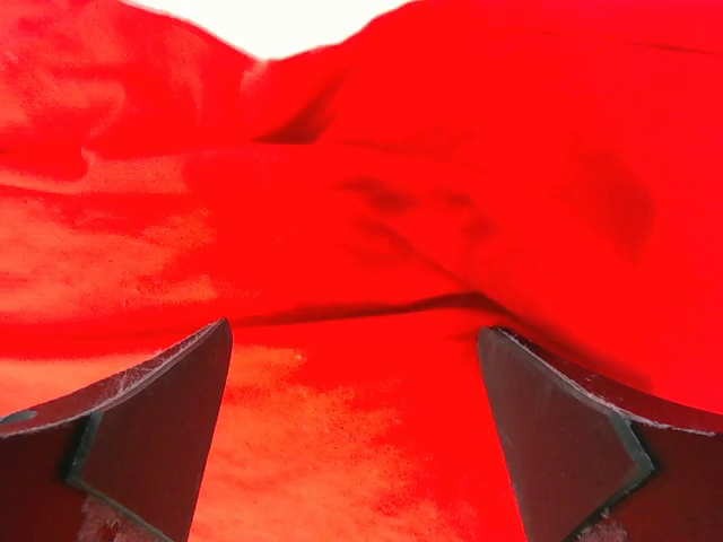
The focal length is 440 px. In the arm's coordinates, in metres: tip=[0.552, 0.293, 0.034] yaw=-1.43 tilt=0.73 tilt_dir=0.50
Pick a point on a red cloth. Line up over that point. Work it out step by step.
Red cloth: at (445, 174)
Where the gripper would land: (368, 318)
Gap right in the image ≈ 0.027 m
Gap up in the image ≈ 0.053 m
Image right, in the arm's axes = (cos(yaw), sin(yaw)) = (cos(-1.43), sin(-1.43)) = (0.140, -0.990)
Image up, in the arm's axes = (-sin(yaw), cos(yaw)) = (0.990, 0.140)
Move = gap right × image right + gap up × image up = 0.027 × (0.140, -0.990) + 0.053 × (0.990, 0.140) = (0.056, -0.019) m
Target = tip + move = (0.552, 0.293) + (0.056, -0.019) = (0.608, 0.274) m
Length of the move = √(0.056² + (-0.019)²) = 0.059 m
Lined up to begin with (within 0.02 m)? 0.059 ≥ 0.02, so no
